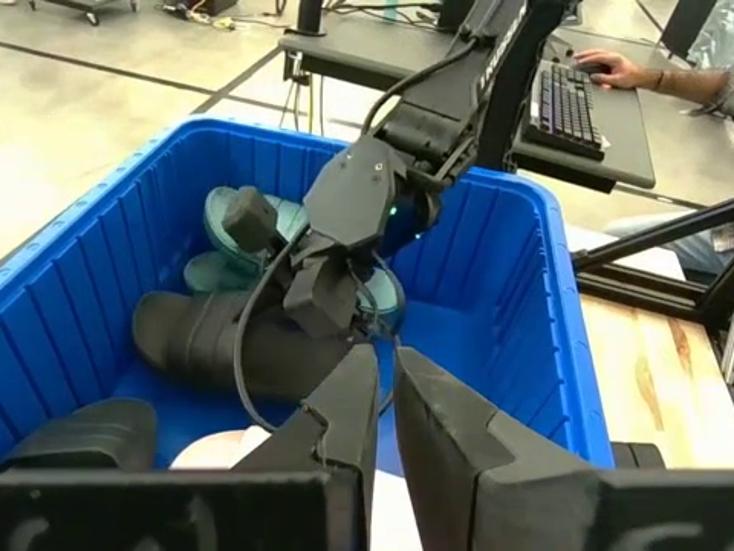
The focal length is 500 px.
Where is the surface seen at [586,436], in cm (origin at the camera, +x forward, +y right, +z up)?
(32.4, 14.1, -10.4)

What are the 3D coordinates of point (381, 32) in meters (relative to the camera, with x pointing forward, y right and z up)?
(1.069, 0.029, 0.521)

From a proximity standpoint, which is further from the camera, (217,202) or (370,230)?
(217,202)

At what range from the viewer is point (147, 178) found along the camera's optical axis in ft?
1.604

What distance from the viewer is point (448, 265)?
63.7 centimetres

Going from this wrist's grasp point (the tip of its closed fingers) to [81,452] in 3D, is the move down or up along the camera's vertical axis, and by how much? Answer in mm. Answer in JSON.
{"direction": "down", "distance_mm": 106}

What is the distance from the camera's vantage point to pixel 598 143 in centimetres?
93.7

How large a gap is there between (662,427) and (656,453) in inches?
4.96

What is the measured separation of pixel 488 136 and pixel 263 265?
0.356 metres

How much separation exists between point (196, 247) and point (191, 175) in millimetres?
94

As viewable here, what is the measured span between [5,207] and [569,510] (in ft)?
7.693

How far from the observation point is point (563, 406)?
355mm

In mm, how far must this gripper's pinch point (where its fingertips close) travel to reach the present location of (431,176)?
289

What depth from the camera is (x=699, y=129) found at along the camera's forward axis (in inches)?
137.36

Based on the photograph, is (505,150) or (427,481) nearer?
(427,481)

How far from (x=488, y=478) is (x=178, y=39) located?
3.949 metres

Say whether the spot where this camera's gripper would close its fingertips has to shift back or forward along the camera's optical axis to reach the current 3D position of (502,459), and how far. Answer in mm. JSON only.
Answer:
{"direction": "back", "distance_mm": 50}

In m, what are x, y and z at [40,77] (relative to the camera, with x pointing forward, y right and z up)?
(2.713, -1.864, 1.131)

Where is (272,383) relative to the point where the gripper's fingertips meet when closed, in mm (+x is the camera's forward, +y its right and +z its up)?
(373, -97, -86)

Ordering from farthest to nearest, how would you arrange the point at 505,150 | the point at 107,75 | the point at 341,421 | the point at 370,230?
the point at 107,75, the point at 505,150, the point at 370,230, the point at 341,421

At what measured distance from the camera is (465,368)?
1.950 feet

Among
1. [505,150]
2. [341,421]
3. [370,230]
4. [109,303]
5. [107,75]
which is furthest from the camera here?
[107,75]

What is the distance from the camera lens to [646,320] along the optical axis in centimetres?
73.4

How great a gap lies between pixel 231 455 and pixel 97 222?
0.773 feet

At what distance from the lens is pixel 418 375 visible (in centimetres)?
8.8

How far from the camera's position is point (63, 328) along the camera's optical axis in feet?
1.307

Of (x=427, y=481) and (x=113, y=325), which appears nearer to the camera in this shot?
(x=427, y=481)
